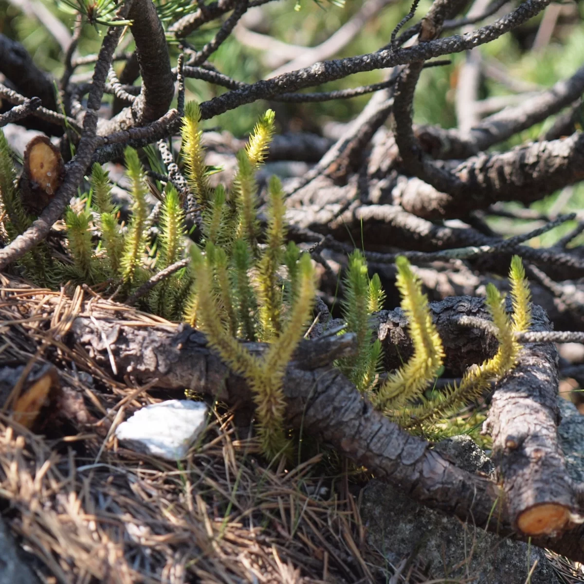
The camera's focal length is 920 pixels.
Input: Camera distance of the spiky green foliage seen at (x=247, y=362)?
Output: About 0.425 m.
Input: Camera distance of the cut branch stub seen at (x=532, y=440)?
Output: About 0.427 m.
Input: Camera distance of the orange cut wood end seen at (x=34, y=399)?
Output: About 0.414 m.
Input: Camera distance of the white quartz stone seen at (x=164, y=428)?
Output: About 0.433 m.
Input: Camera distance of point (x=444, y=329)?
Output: About 0.526 m.
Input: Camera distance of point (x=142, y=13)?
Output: About 0.518 m.
